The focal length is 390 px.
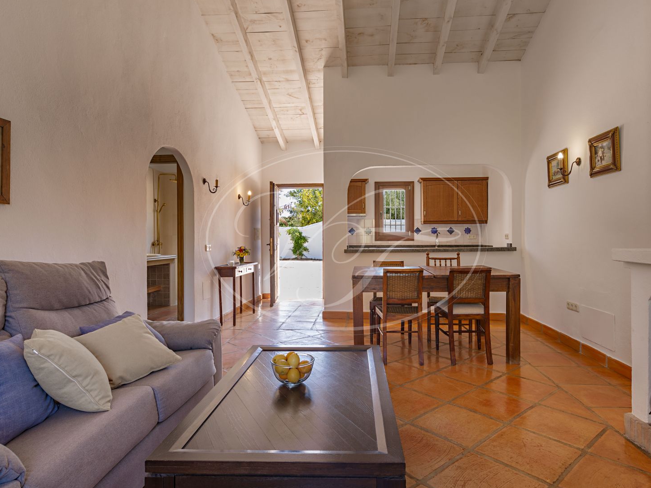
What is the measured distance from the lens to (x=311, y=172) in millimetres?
7568

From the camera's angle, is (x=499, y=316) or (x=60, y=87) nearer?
(x=60, y=87)

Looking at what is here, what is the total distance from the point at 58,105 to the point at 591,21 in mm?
4432

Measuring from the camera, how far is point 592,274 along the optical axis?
3.54 meters

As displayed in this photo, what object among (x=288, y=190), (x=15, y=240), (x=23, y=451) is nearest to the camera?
(x=23, y=451)

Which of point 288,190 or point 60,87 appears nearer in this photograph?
point 60,87

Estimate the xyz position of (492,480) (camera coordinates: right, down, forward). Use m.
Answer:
(0.80, 1.12, 1.85)

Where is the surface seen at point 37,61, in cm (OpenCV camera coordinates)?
(-168, -107, 237)

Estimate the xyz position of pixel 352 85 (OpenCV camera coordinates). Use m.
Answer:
(0.39, -2.21, 5.46)

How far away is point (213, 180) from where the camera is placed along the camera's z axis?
5.32 meters

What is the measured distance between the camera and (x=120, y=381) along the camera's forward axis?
6.46 ft

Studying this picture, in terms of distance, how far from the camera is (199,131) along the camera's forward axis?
4.85 meters

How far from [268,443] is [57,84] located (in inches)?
99.2

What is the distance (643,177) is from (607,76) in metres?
1.03

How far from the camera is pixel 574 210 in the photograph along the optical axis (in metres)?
3.85

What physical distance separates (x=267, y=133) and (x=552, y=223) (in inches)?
202

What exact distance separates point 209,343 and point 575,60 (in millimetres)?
4265

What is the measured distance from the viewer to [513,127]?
5.24 metres

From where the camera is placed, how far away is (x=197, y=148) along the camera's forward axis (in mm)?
4802

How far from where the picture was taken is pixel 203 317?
4.95m

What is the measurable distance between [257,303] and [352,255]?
2.30 meters

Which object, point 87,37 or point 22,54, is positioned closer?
point 22,54

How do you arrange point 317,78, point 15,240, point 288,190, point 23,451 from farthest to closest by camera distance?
point 288,190
point 317,78
point 15,240
point 23,451
